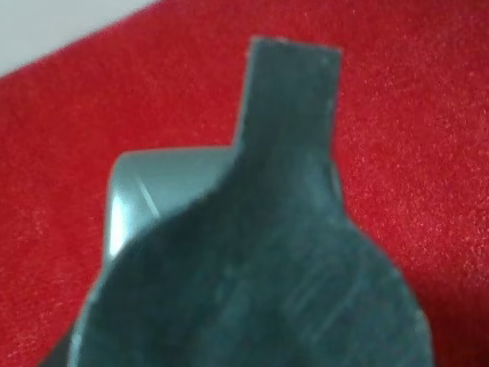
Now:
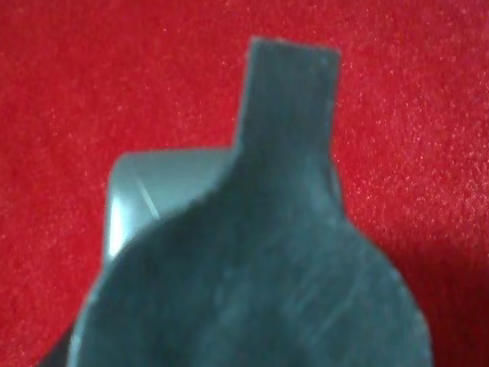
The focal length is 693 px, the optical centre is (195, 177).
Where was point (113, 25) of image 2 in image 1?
[157, 121]
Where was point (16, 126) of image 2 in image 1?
[71, 206]
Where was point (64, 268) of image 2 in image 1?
hidden
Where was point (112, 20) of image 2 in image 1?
[156, 116]
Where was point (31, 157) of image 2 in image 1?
[84, 233]
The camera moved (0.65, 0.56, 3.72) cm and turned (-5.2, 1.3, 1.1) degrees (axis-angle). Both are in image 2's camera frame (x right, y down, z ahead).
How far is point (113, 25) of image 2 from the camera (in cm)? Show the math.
Same point in image 1: (157, 121)
Lens distortion: small
Corrected for the turn = (157, 121) rotated by (5.2, -1.3, -1.1) degrees = (139, 58)
Disparity in y = 58 - 25 = 33 px
Pixels from centre = 58 - 177 = -119 px
Depth = (focal length * move down - pixels from centre * move ahead) / disparity = (693 * 0.56 - (-119) * 3.72) / 33 = (388.08 - (-442.68)) / 33 = 830.76 / 33 = 25.2 cm
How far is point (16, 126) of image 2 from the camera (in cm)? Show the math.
Same point in image 1: (71, 206)
Lens distortion: small
Corrected for the turn = (71, 206) rotated by (5.2, -1.3, -1.1) degrees = (55, 146)
Disparity in x = 55 - 16 = 39 px
Pixels from centre = 55 - 195 = -140 px
Depth = (focal length * move right - pixels from centre * move ahead) / disparity = (693 * 0.65 - (-140) * 3.72) / 39 = (450.45 - (-520.8)) / 39 = 971.25 / 39 = 24.9 cm
